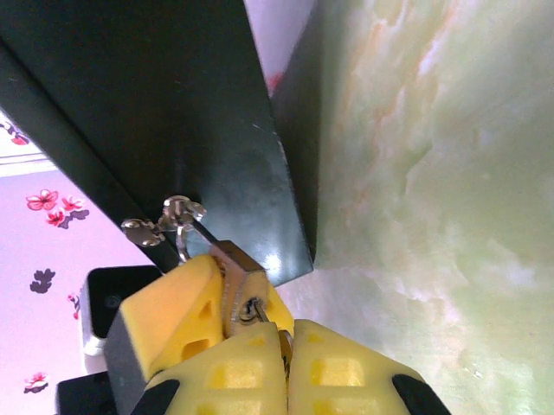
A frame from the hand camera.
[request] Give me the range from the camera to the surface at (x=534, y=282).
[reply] 10.0 centimetres
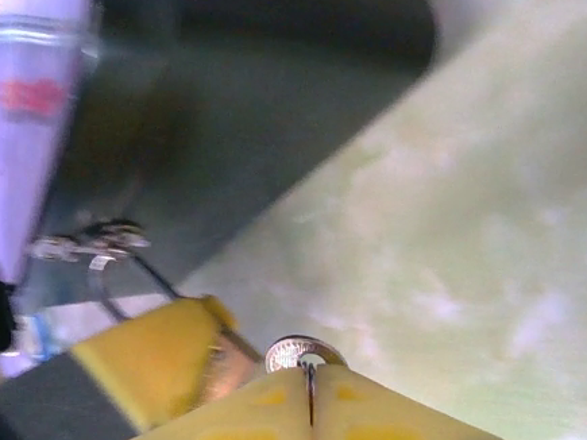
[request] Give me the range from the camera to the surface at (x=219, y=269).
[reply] 26.8 centimetres
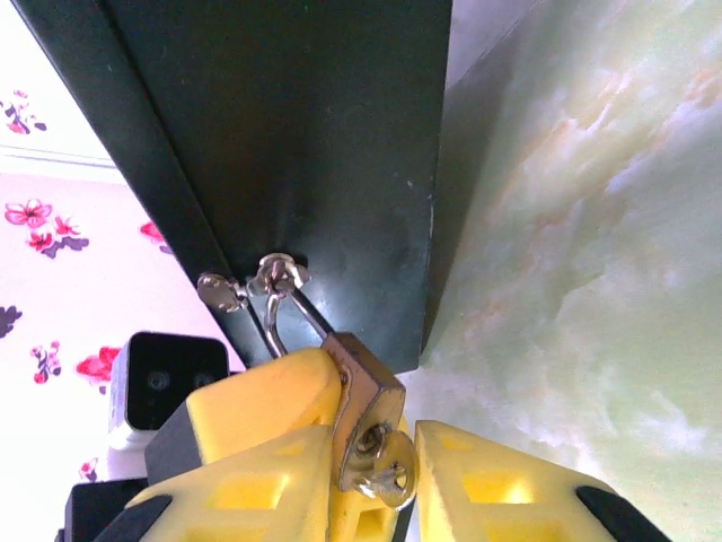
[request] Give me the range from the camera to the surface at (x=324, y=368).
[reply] 10.5 centimetres
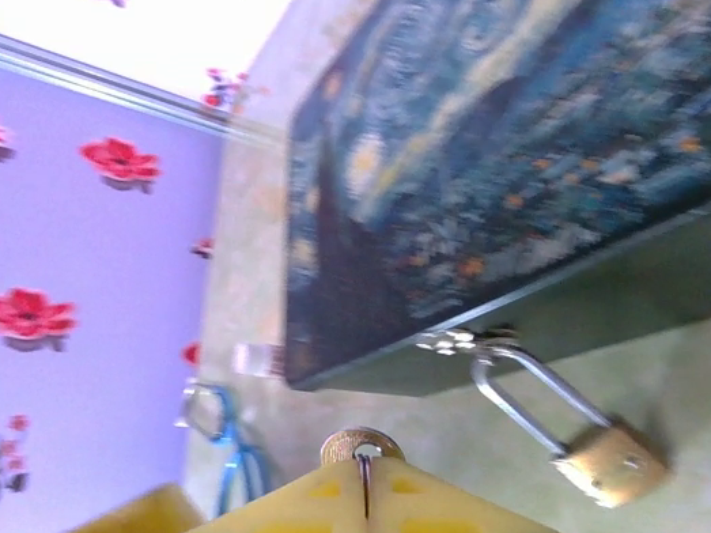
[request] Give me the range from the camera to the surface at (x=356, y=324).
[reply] 22.4 centimetres
